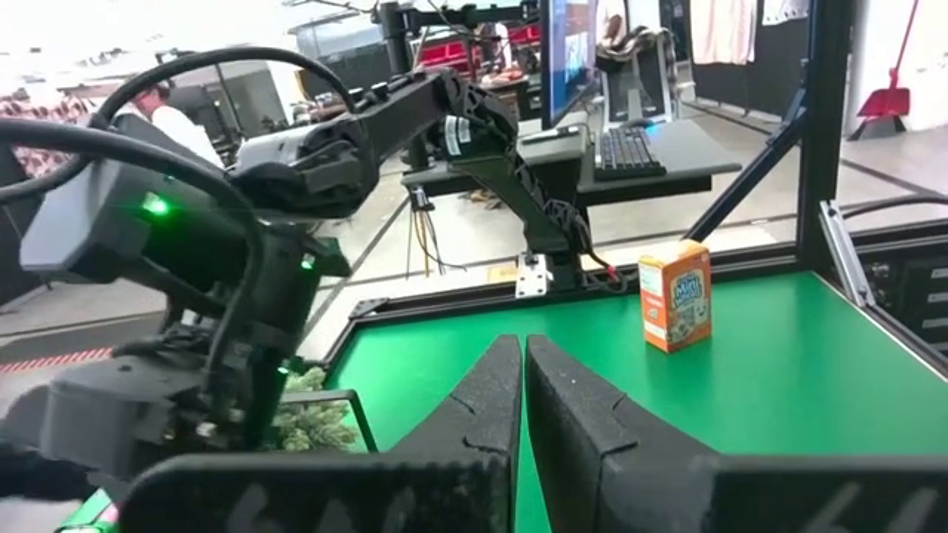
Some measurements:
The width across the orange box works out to 3.2 inches.
